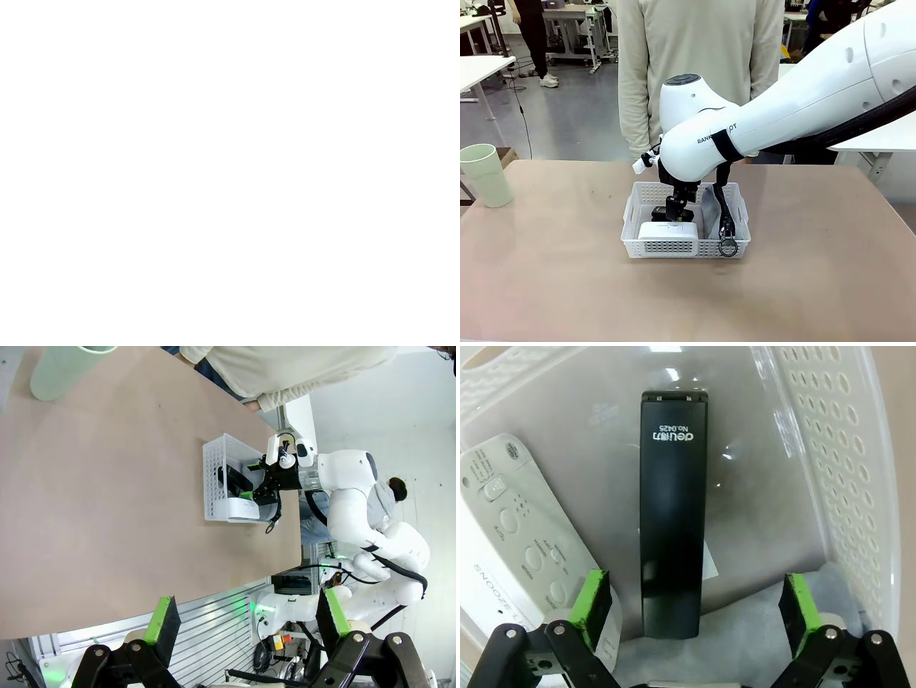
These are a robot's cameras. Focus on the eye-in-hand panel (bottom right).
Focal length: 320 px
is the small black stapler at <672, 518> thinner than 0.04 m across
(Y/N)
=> Y
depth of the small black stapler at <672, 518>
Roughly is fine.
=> 0.14 m from the camera.
